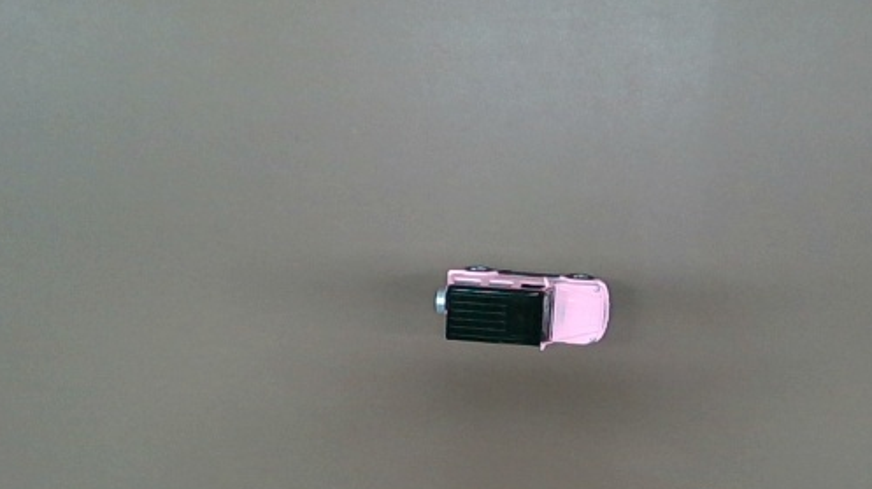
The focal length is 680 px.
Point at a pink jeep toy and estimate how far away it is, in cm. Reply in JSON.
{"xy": [500, 307], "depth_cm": 49.4}
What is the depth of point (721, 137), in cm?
52.0
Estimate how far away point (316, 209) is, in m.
0.548
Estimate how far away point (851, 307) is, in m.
0.534
